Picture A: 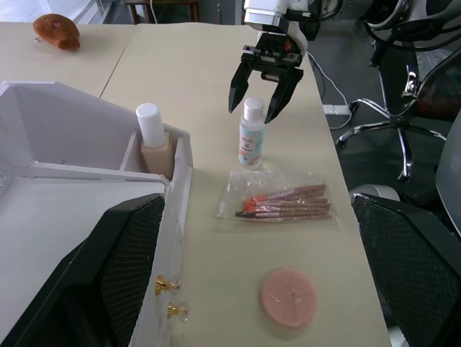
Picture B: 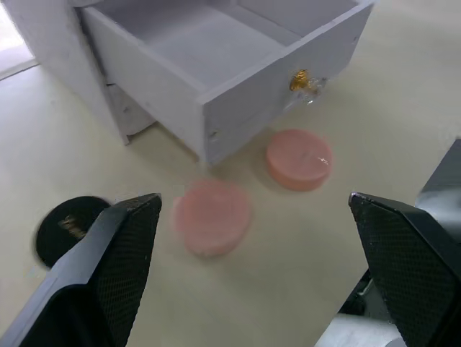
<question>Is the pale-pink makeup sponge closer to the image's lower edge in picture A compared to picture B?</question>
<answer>yes</answer>
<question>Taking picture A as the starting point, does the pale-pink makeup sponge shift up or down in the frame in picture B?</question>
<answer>up</answer>
